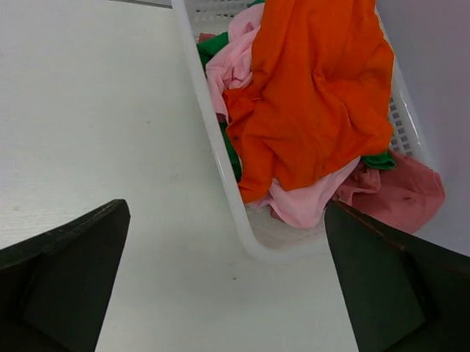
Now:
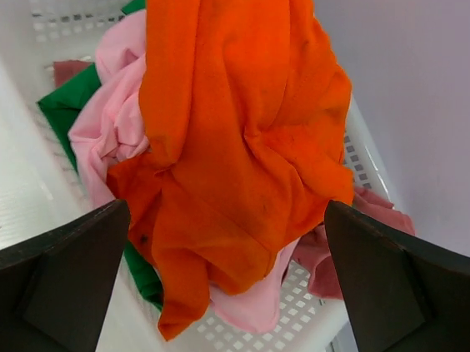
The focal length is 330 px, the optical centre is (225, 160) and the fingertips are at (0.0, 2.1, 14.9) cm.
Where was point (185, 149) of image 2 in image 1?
[274, 73]
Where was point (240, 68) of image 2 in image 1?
[316, 29]
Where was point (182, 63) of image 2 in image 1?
[281, 23]
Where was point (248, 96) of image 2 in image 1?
[319, 48]
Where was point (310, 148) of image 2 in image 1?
[359, 97]
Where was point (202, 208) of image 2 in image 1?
[277, 115]
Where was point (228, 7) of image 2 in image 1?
out of view
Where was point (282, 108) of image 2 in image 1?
[341, 61]
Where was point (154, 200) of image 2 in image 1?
[247, 115]
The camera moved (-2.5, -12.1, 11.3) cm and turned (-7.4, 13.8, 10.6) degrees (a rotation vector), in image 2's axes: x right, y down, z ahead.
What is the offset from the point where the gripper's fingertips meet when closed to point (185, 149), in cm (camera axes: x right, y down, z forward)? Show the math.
In image 1: (274, 73)
Lens distortion: small
With the camera's turn undone = (274, 73) rotated by (7.4, -13.8, -10.6) degrees = (173, 25)
Shift in y = 25 - 149 = -124 px
Pixels from centre = 25 - 160 = -135 px
Depth = (focal length · move down - pixels from centre · move ahead) / shift = (330 · (-12.1) - (-135) · 11.3) / (-124) = (-3993 - (-1525.5)) / (-124) = -2467.5 / (-124) = 19.9 cm
Right of the camera = (x - centre x) · depth / focal length = (185 - 225) · 19.9 / 330 = -2.4 cm
Down from the camera = (y - centre y) · depth / focal length = (149 - 160) · 19.9 / 330 = -0.7 cm
Offset = (right, down, depth) - fingertips = (-2.4, -0.7, 19.9) - (0.0, 2.1, 14.9) = (-2.4, -2.8, 5.0) cm
If I closed now, would that point be between the fingertips? no
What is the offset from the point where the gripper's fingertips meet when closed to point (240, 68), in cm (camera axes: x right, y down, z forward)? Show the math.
In image 1: (316, 29)
Lens distortion: small
With the camera's turn undone = (316, 29) rotated by (7.4, -13.8, -10.6) degrees = (208, -27)
Shift in y = -27 - 68 = -95 px
Pixels from centre = -27 - 160 = -187 px
Depth = (focal length · move down - pixels from centre · move ahead) / shift = (330 · (-12.1) - (-187) · 11.3) / (-95) = (-3993 - (-2113.1)) / (-95) = -1879.9 / (-95) = 19.8 cm
Right of the camera = (x - centre x) · depth / focal length = (240 - 225) · 19.8 / 330 = 0.9 cm
Down from the camera = (y - centre y) · depth / focal length = (68 - 160) · 19.8 / 330 = -5.5 cm
Offset = (right, down, depth) - fingertips = (0.9, -5.5, 19.8) - (0.0, 2.1, 14.9) = (0.9, -7.6, 4.9) cm
If I closed now, would that point be between the fingertips? no
